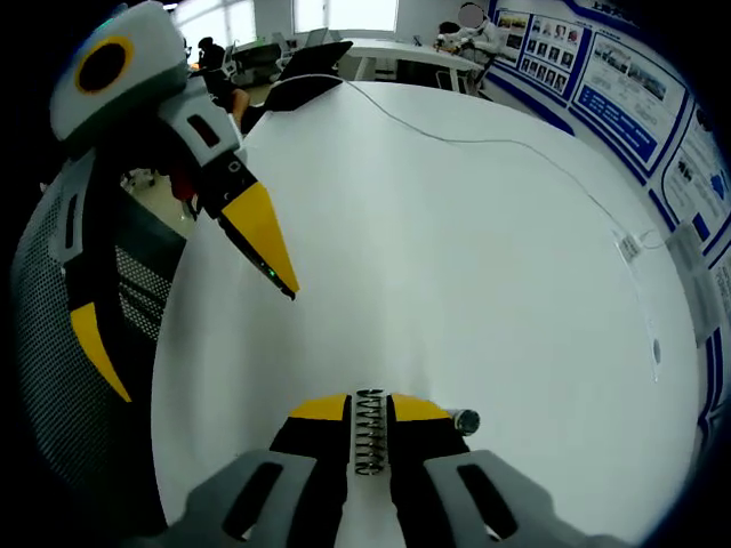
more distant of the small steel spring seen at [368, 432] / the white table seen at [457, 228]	white table
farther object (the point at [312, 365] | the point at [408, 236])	point at [408, 236]
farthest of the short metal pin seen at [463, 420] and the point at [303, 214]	point at [303, 214]
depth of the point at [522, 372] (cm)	14.1
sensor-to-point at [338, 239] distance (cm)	18.8
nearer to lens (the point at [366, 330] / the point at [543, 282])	point at [366, 330]
